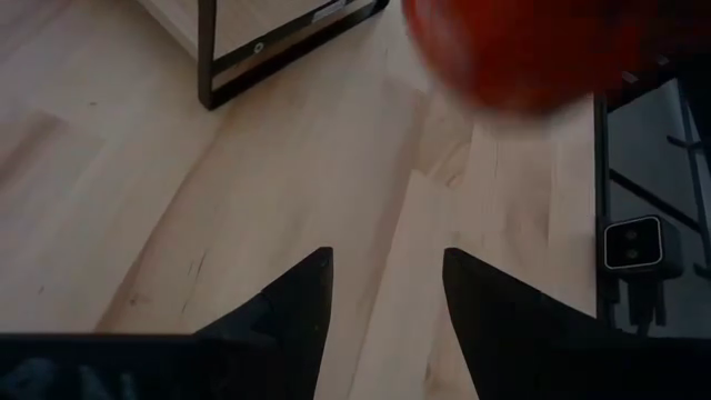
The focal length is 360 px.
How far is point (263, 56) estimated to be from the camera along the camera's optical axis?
25.2 centimetres

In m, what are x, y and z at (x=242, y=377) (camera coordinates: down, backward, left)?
(0.021, -0.042, 0.014)

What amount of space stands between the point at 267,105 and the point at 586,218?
0.303 metres

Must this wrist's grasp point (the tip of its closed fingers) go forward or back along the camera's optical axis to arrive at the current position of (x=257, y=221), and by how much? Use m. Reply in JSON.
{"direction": "forward", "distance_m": 0.112}

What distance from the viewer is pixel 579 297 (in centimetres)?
29.9

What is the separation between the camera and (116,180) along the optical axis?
7.86 inches

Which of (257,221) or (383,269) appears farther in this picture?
(383,269)

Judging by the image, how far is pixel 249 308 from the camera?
67mm

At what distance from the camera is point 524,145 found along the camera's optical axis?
340 millimetres

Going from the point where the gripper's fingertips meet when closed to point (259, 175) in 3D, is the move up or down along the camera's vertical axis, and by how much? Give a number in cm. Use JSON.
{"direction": "up", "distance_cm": 3.8}

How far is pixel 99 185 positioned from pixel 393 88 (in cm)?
22.0

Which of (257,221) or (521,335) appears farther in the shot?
(257,221)

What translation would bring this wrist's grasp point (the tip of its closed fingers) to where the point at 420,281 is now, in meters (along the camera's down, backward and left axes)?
(0.035, -0.140, -0.033)

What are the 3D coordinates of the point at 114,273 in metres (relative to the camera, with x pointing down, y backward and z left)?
(0.036, -0.184, 0.126)

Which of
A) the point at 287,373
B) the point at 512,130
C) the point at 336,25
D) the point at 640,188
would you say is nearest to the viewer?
the point at 287,373

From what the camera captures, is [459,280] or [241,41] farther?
[241,41]

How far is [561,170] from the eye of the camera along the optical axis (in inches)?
13.66

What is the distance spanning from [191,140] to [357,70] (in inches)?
5.63

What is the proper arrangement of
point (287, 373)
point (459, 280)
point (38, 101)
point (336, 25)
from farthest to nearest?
1. point (336, 25)
2. point (38, 101)
3. point (459, 280)
4. point (287, 373)

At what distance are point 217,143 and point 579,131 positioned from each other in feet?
1.185

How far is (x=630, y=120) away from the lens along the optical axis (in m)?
1.981

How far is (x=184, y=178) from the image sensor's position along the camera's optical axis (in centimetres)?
21.4

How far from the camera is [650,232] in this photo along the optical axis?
288mm

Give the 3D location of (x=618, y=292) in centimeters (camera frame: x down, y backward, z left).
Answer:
(7.5, -30.2, -22.1)

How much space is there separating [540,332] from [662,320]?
0.999 feet

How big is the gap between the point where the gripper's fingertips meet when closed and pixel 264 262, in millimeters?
125

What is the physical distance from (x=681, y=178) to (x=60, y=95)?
8.620 feet
